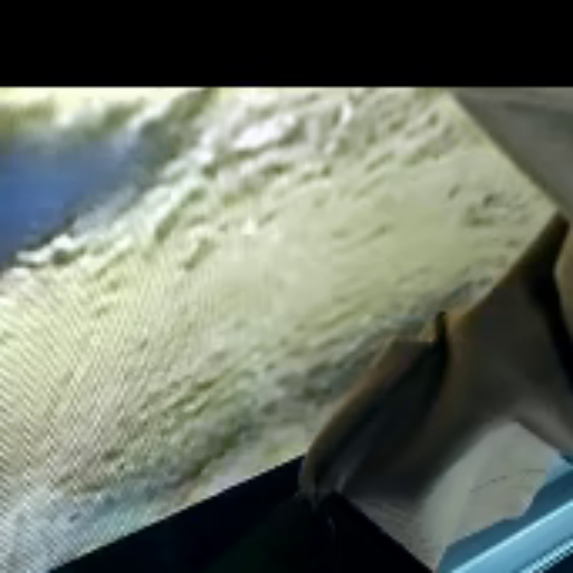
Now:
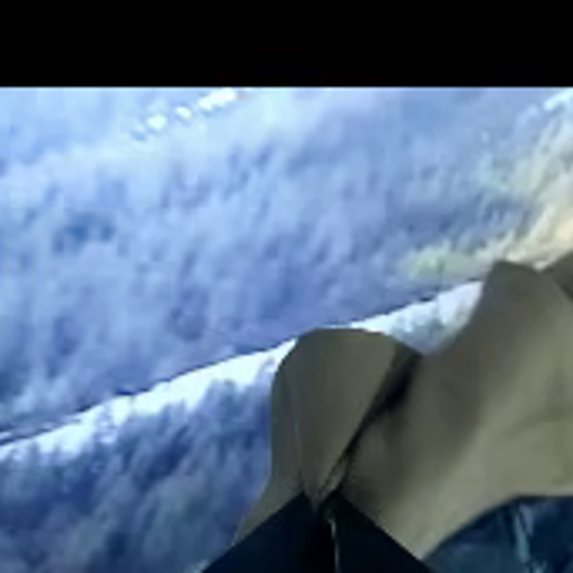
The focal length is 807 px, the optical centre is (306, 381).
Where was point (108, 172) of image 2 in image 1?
out of view
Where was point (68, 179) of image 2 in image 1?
out of view
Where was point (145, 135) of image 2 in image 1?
out of view
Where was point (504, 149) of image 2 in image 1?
out of view
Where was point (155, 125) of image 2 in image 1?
out of view
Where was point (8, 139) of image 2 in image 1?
out of view
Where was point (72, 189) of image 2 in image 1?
out of view
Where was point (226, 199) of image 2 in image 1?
out of view
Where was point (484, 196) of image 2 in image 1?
out of view
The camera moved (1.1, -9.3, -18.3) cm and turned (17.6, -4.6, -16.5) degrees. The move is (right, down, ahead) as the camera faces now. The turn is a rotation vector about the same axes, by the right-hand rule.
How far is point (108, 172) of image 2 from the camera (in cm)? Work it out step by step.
Same point in image 1: out of view, so can't triangulate
Estimated depth ~ 17.7 cm
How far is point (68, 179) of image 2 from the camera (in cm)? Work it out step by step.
Same point in image 1: out of view, so can't triangulate
Estimated depth ~ 17.4 cm
